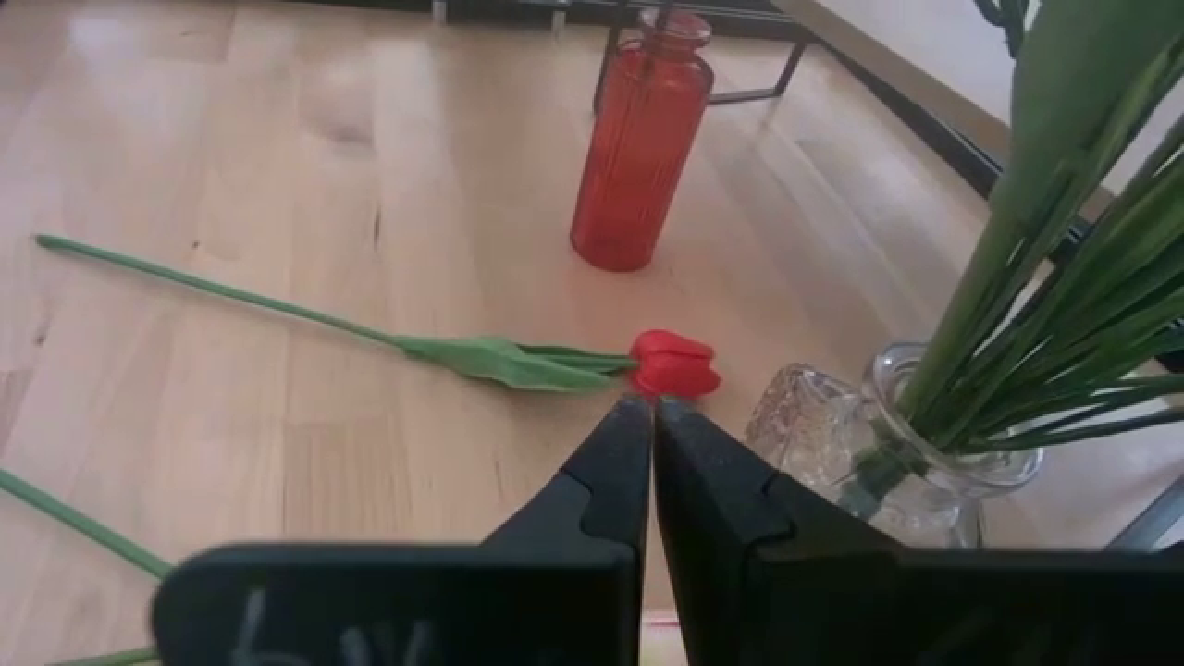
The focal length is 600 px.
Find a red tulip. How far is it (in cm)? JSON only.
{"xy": [666, 361], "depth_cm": 27.9}
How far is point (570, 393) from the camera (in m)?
0.29
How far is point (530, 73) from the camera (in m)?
0.49
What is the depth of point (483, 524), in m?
0.24
